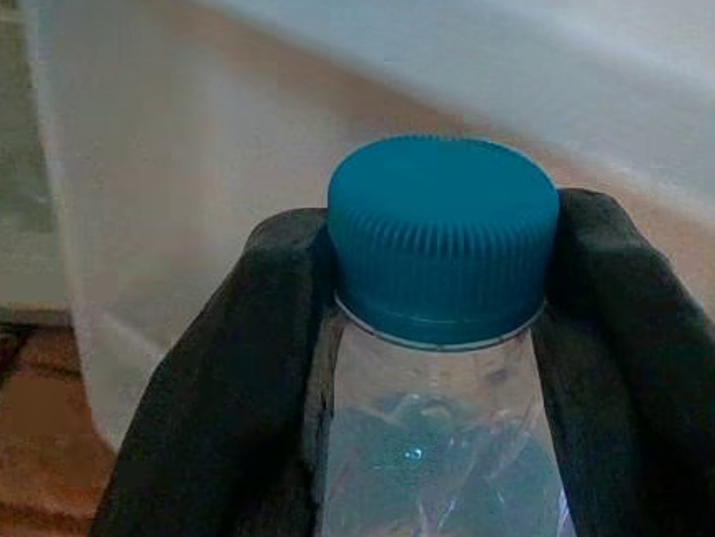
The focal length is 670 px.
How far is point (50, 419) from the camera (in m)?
0.573
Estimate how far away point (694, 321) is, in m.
0.066
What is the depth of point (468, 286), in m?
0.076
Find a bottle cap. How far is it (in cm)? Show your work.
Pixel: (439, 231)
Edges: (329, 235), (550, 250)
Apparent size = √((550 − 329)² + (250 − 235)²) = 222 px
True size ≈ 2.7 cm
Distance from the camera = focal length × true size ÷ apparent size = 670 × 2.7 ÷ 222 = 8.1 cm
